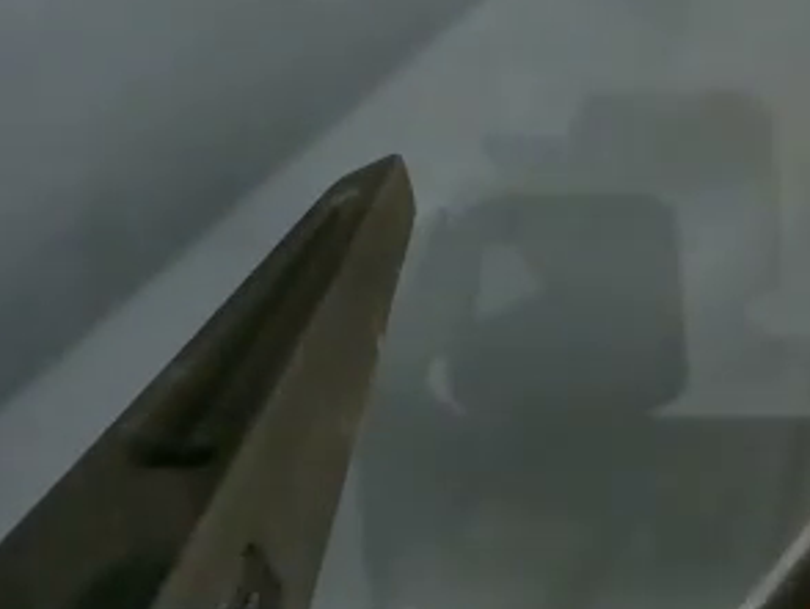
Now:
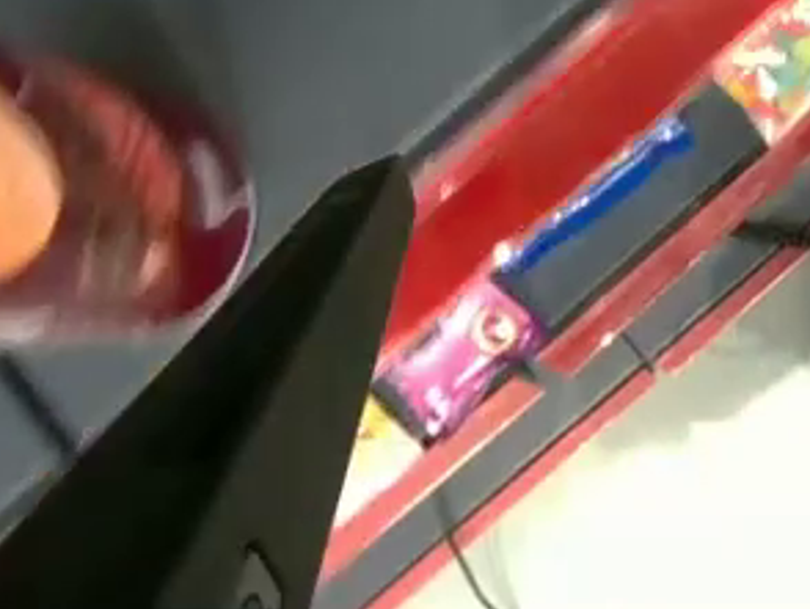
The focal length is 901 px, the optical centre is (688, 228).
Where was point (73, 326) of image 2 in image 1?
out of view
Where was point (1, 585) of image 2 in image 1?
on the gripper
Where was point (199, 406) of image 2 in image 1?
on the gripper
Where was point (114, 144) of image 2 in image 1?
out of view
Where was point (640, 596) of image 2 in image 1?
out of view
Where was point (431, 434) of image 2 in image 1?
out of view
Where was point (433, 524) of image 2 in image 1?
out of view
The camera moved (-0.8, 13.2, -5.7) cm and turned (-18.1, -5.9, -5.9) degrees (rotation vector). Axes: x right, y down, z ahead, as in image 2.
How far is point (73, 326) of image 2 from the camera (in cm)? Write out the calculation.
In image 1: out of view, so can't triangulate
Estimated depth ≈ 19.3 cm
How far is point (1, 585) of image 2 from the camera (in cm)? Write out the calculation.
In image 1: it moves with the camera, so can't triangulate
Estimated depth ≈ 6.4 cm
